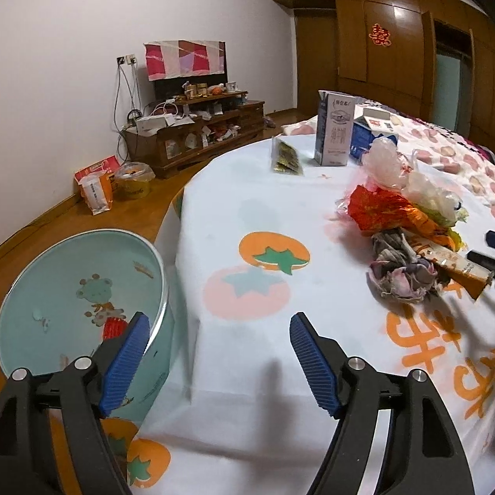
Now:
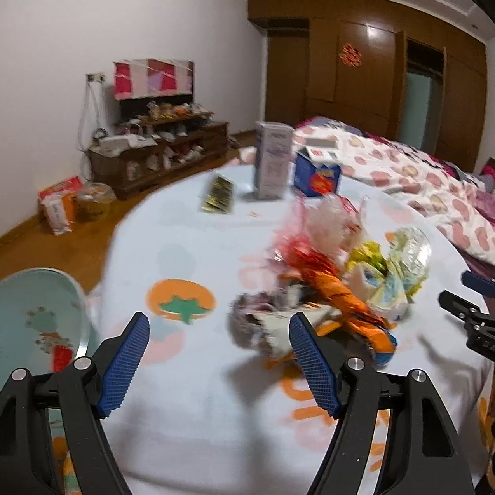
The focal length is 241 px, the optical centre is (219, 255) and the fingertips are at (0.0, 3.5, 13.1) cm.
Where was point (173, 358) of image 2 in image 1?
[281, 309]
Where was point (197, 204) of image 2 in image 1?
[268, 164]
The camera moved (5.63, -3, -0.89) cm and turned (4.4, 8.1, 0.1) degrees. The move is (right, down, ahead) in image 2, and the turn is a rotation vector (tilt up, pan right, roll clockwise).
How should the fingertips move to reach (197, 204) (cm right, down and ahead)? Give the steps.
Match in image 1: (268, 164)
Lens distortion: too large to triangulate
Estimated depth ≈ 36.4 cm
Right of the camera = (x - centre x) · depth / focal length = (197 - 219) · 36.4 / 241 = -3.3 cm
Down from the camera = (y - centre y) · depth / focal length = (204 - 255) · 36.4 / 241 = -7.7 cm
Offset = (right, down, depth) - fingertips = (-3.3, -7.7, 36.4) - (0.0, 3.5, 13.1) = (-3.3, -11.2, 23.3) cm
If I closed now, would that point be between the fingertips? no
